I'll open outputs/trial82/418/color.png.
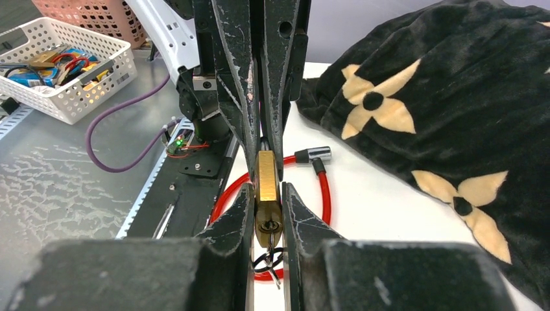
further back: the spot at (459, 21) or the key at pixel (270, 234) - the spot at (459, 21)
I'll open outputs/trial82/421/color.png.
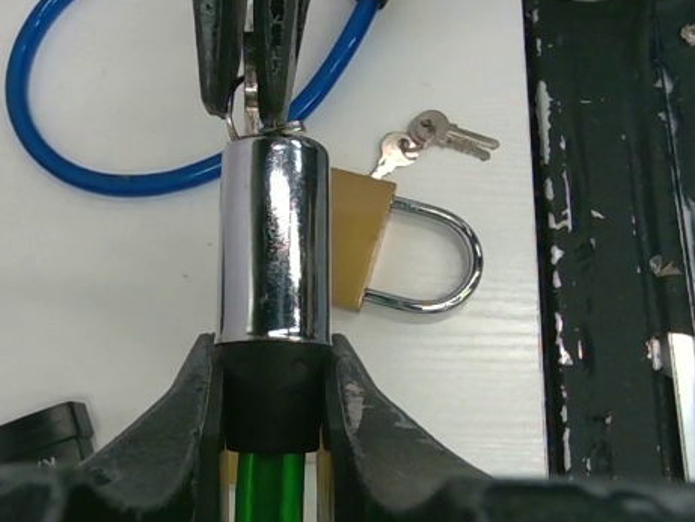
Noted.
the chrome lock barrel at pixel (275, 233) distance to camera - 117mm
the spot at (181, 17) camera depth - 379mm
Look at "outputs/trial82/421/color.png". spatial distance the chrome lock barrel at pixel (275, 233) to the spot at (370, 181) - 208mm
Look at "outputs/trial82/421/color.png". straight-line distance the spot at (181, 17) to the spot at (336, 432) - 347mm
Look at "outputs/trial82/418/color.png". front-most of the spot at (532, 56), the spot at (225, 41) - the spot at (225, 41)
